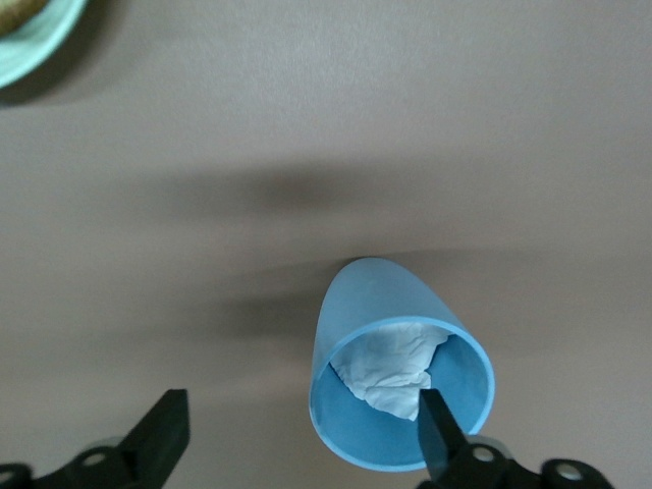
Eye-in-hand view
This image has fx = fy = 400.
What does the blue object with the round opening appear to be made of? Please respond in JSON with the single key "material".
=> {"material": "plastic"}
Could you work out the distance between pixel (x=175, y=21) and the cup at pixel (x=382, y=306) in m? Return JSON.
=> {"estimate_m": 0.183}
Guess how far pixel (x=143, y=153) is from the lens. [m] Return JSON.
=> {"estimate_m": 0.228}
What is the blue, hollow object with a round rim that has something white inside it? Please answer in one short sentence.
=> It is a cup.
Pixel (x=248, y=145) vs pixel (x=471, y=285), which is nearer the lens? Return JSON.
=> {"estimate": "pixel (x=248, y=145)"}
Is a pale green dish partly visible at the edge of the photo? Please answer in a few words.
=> Yes, it is.
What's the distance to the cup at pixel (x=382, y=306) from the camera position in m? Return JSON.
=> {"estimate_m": 0.167}
